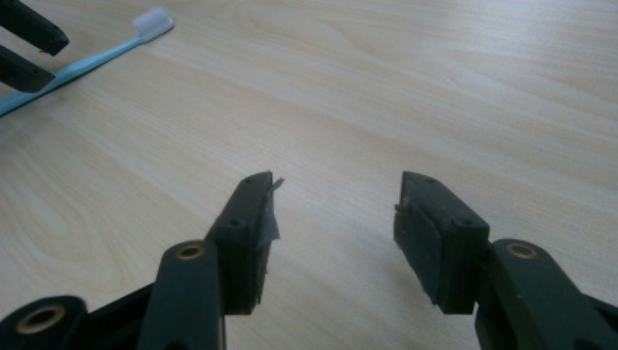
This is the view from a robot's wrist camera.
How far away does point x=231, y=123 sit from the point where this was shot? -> approximately 18.9 centimetres
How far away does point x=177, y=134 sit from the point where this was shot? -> approximately 19.5 centimetres
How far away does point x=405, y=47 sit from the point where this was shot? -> approximately 18.5 centimetres
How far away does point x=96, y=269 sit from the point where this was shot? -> approximately 16.2 centimetres
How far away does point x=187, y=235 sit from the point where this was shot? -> approximately 15.9 centimetres
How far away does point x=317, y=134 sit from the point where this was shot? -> approximately 17.0 centimetres
